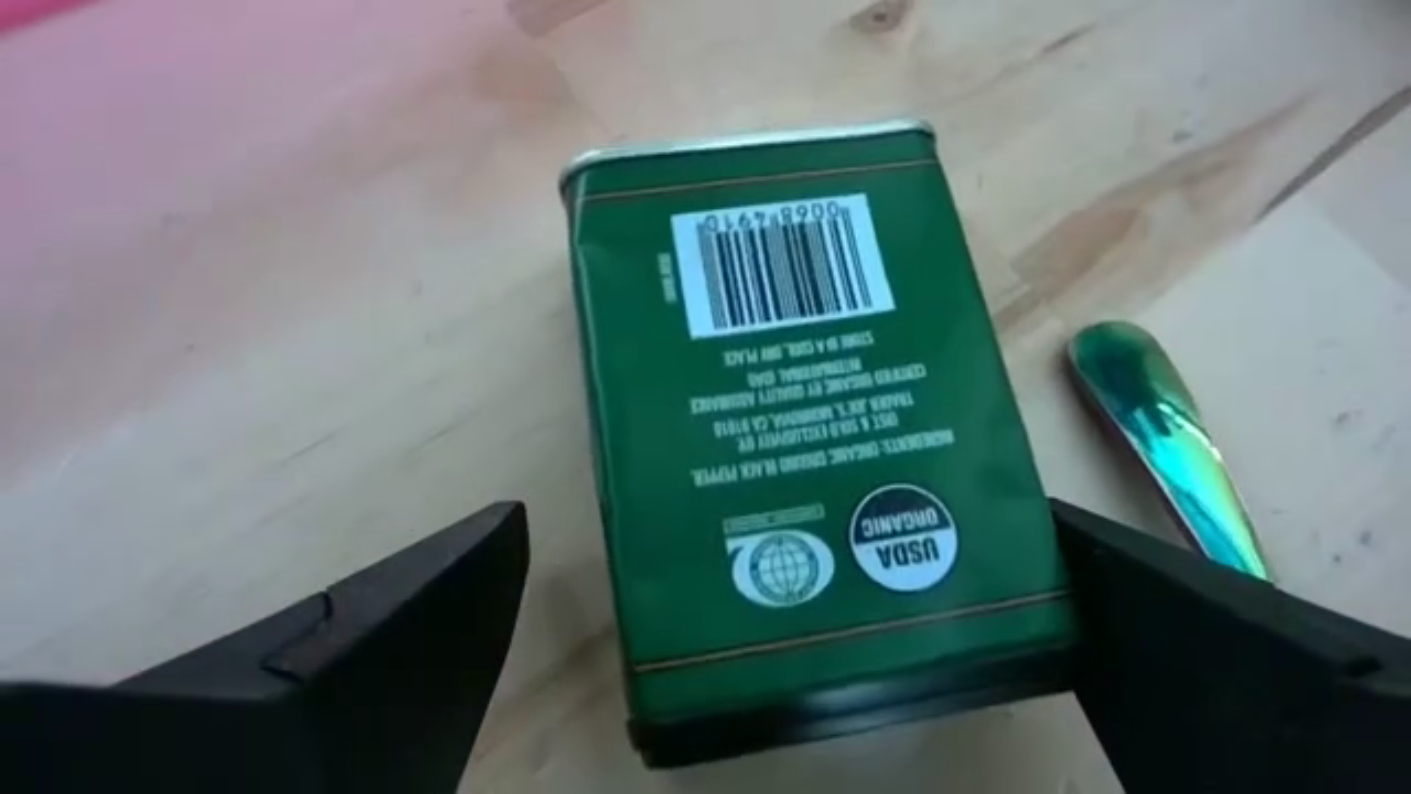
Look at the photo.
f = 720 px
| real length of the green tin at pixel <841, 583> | 78 millimetres |
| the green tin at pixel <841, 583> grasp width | 53 millimetres |
